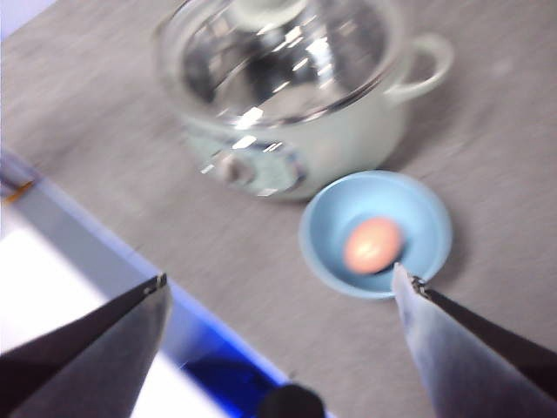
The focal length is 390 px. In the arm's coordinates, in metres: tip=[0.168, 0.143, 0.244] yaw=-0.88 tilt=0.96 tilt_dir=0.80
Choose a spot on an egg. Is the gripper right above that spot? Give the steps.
Egg: pixel (373, 245)
Going straight down, the gripper lands at: (324, 392)
Gap right in the image ≈ 0.052 m
Gap up in the image ≈ 0.111 m
Image right, in the arm's axes = (cos(yaw), sin(yaw)) = (cos(-0.88), sin(-0.88)) = (0.637, -0.771)
Image up, in the arm's axes = (-sin(yaw), cos(yaw)) = (0.771, 0.637)
Move = gap right · image right + gap up · image up = 0.052 · (0.637, -0.771) + 0.111 · (0.771, 0.637) = (0.119, 0.031) m
Target = tip + move = (0.168, 0.143) + (0.119, 0.031) = (0.287, 0.174) m
Distance to move = √(0.119² + 0.031²) = 0.123 m
Lined up (within 0.02 m)? 0.123 ≥ 0.02, so no
